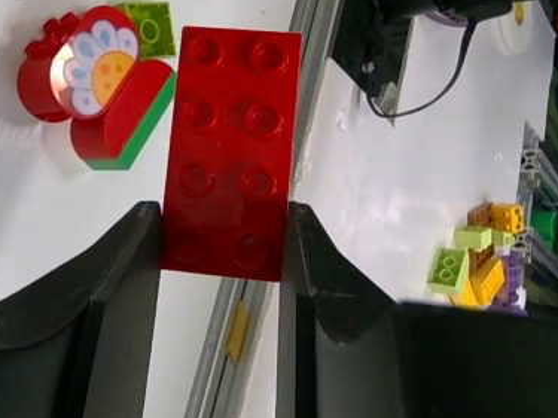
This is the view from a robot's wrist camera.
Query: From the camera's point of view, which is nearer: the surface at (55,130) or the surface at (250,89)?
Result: surface at (250,89)
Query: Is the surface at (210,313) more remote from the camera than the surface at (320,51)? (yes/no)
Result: no
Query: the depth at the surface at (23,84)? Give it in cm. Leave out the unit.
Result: 27.3
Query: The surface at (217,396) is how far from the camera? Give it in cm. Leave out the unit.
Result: 40.3
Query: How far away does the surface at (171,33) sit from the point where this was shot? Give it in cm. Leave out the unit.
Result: 32.2
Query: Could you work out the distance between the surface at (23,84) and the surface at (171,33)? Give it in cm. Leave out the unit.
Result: 9.0
